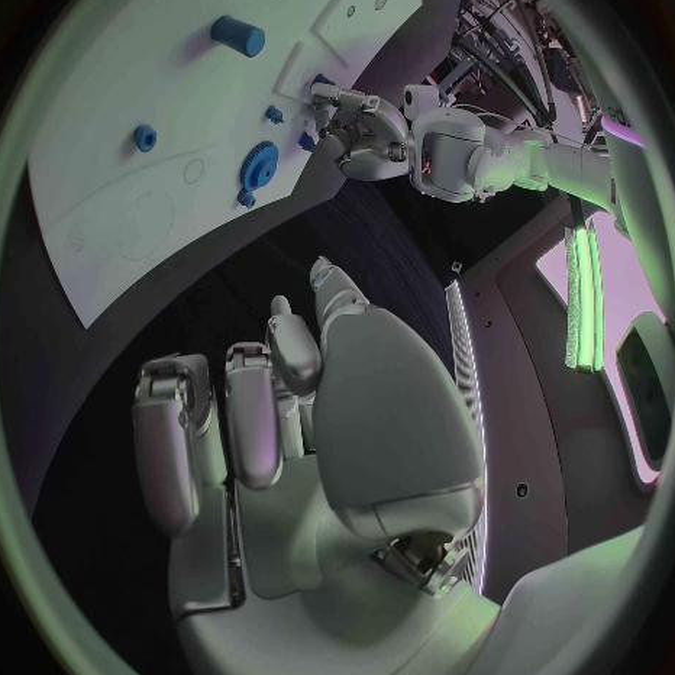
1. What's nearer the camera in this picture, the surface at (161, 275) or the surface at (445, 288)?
The surface at (161, 275)
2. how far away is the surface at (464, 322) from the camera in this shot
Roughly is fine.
195 centimetres
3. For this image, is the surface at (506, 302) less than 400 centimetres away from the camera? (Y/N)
Y
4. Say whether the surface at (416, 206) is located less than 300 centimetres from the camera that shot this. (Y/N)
Y
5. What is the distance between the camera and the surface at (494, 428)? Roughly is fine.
108 centimetres
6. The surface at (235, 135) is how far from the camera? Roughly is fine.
15 centimetres
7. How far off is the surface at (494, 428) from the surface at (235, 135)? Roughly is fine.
170 centimetres
